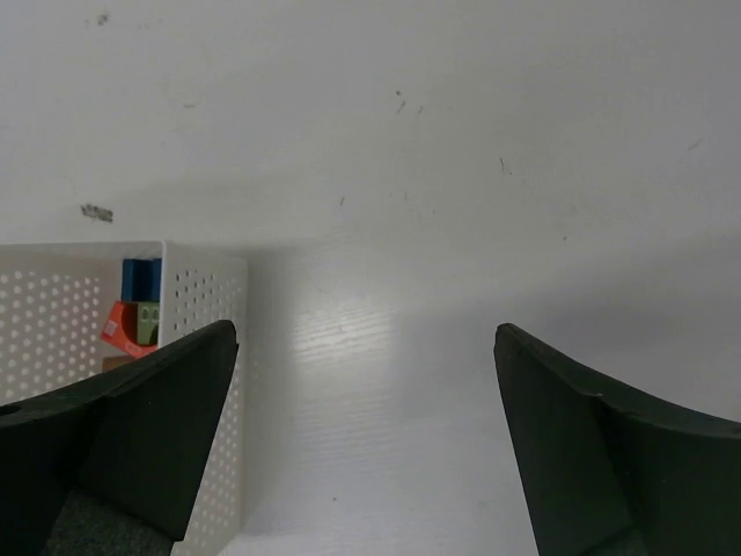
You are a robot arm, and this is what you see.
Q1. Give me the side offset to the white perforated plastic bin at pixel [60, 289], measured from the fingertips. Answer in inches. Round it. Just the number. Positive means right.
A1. -8

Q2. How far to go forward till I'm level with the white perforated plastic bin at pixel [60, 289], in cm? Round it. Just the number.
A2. 11

